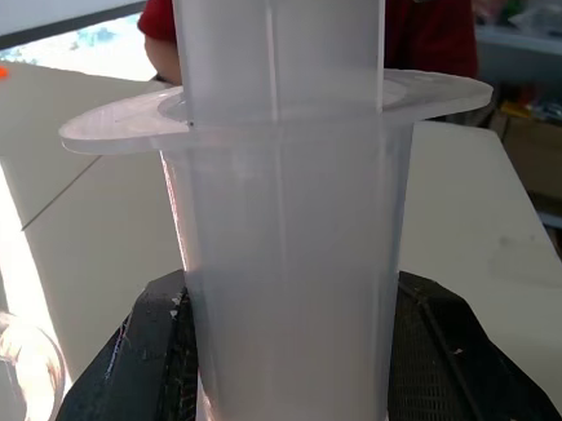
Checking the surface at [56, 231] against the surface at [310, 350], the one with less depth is the surface at [310, 350].
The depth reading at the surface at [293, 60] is 0.071m.
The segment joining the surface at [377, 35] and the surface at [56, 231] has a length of 0.356m.
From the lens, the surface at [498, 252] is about 0.411m away.
